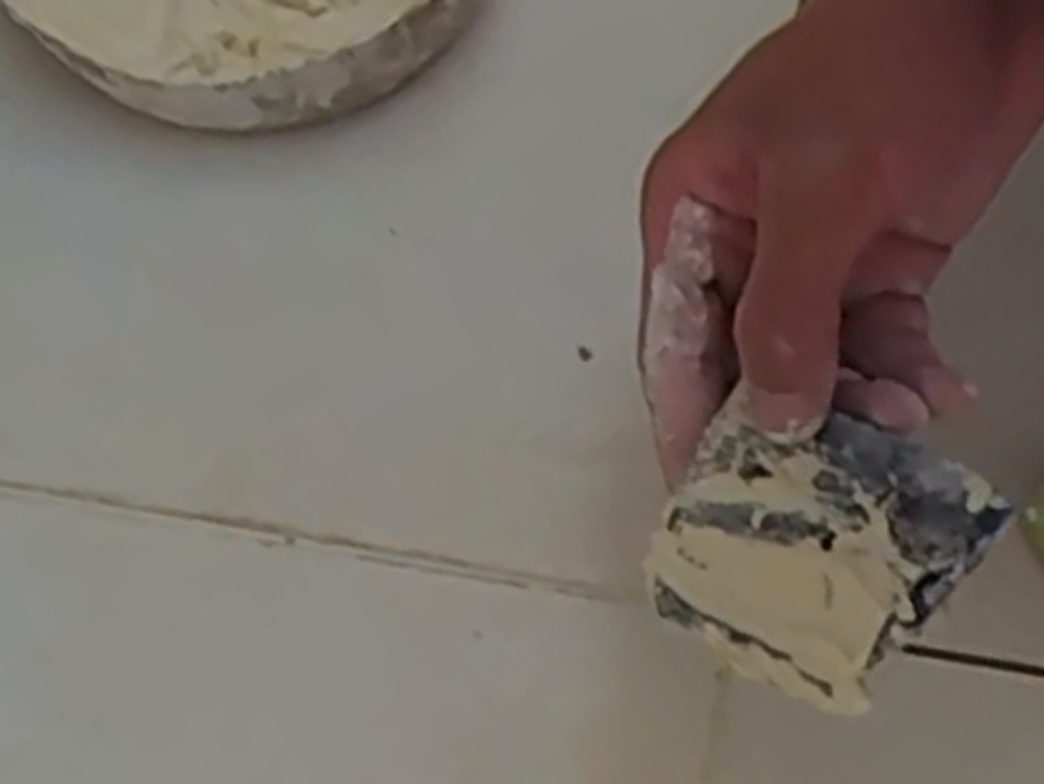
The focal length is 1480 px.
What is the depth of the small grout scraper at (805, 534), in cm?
32.7
